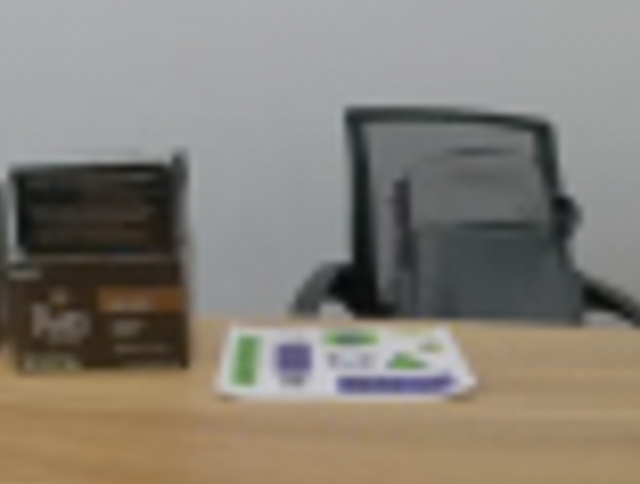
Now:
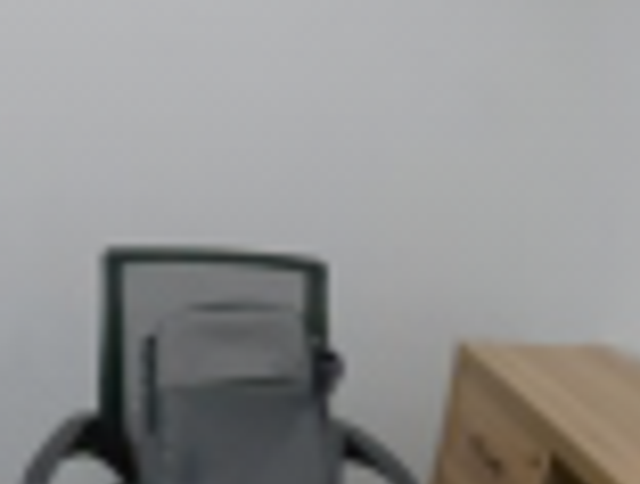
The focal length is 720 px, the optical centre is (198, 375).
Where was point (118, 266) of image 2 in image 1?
[359, 124]
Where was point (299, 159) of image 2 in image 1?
[521, 30]
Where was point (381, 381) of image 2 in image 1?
[612, 256]
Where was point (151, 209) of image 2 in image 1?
[382, 78]
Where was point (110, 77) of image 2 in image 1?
out of view
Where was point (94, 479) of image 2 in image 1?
hidden
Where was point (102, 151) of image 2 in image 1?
[329, 24]
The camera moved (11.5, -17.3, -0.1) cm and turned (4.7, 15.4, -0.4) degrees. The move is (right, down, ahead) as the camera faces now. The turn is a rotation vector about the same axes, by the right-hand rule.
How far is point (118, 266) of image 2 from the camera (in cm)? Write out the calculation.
In image 1: (359, 124)
Lens distortion: too large to triangulate
Depth by eye: about 135.4 cm
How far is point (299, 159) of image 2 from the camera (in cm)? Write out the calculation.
In image 1: (521, 30)
Lens distortion: too large to triangulate
Depth by eye: about 167.8 cm
